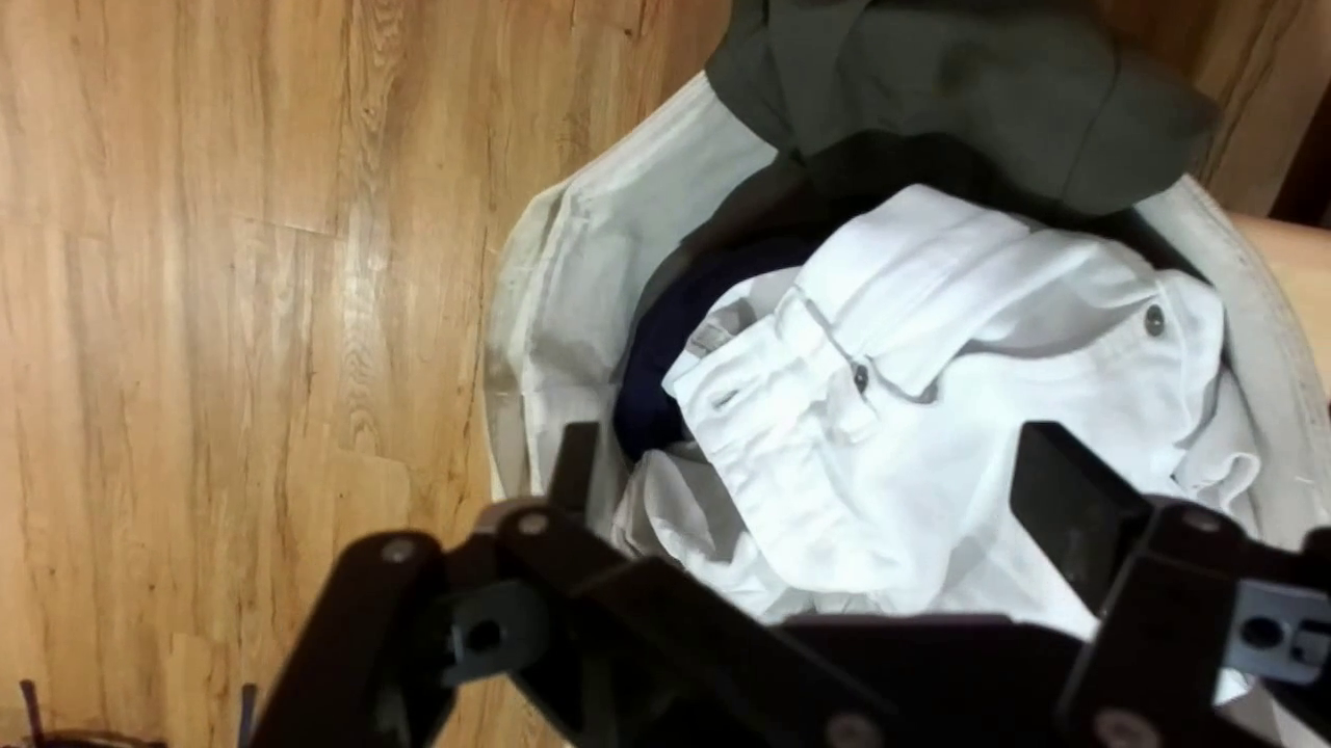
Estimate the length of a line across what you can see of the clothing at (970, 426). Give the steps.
Real size ≈ 17.1 cm
Opposite edges: (764, 556), (1201, 283)
Size in the image = √((1201 - 764)² + (556 - 283)²) = 515 px
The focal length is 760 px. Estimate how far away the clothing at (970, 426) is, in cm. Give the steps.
Depth = focal length · real size / size in the image = 760 · 17.1 / 515 = 25.2 cm
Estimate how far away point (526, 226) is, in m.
0.27
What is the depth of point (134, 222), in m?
1.09
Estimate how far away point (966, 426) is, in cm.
24.9
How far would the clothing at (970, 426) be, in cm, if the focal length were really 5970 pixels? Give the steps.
Depth = focal length · real size / size in the image = 5970 · 17.1 / 515 = 198.2 cm
